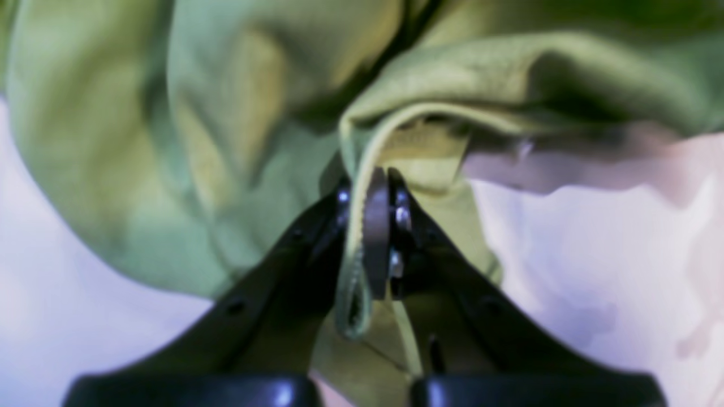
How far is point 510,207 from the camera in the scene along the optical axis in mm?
139

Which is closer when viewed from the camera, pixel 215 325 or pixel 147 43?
pixel 215 325

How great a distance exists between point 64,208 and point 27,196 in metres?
0.017

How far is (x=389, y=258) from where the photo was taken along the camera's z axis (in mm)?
97

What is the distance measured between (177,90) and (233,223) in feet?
0.181

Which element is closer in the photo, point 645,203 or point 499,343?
point 499,343

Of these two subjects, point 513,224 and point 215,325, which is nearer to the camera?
point 215,325

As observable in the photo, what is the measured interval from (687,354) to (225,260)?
0.227 metres

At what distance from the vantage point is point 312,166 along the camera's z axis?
4.99 inches

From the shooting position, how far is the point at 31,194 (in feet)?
0.385

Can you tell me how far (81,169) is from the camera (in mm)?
114

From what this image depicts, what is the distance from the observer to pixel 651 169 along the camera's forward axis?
0.151 m

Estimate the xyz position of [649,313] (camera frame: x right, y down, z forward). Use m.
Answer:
(0.139, 0.053, 0.150)

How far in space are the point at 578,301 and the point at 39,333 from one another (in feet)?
0.759

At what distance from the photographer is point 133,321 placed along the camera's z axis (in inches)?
4.81

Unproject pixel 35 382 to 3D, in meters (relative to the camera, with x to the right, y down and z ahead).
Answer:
(-0.131, 0.070, 0.118)

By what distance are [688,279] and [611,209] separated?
0.186ft

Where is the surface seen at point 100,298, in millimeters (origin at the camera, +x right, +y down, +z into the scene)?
(-107, 37, 121)

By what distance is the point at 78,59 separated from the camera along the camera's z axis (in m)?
0.110

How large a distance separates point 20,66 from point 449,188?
16.6 cm

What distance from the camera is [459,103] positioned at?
0.410ft
